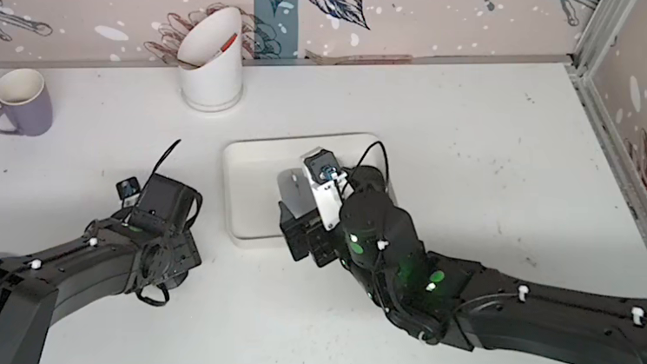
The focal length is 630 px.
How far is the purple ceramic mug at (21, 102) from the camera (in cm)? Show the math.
True size ≈ 11.5 cm
Edges: (21, 68), (21, 135)
Size in the image = 135 − 68 = 67 px
Depth = focal length × true size / size in the image = 630 × 11.5 / 67 = 108.1 cm
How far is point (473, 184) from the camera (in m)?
1.05
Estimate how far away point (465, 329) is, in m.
0.60
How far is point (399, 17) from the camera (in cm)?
122.1
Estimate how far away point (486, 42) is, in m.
1.25
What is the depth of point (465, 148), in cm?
110.2
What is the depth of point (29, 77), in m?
1.07
